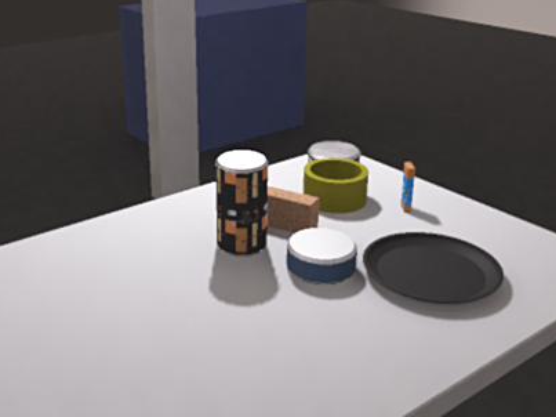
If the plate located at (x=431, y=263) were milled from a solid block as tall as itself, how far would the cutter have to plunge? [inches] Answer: 0.4 inches
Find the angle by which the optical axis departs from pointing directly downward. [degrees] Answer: 64°
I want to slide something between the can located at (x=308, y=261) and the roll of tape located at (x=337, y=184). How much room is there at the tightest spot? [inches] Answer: 4.4 inches
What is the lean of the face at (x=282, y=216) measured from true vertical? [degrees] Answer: 0°
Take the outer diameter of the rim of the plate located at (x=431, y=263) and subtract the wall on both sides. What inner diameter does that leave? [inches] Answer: 6.1 inches
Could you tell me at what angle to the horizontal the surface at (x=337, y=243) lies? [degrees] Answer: 0°
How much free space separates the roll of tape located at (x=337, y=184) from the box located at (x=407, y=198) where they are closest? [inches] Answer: 1.9 inches
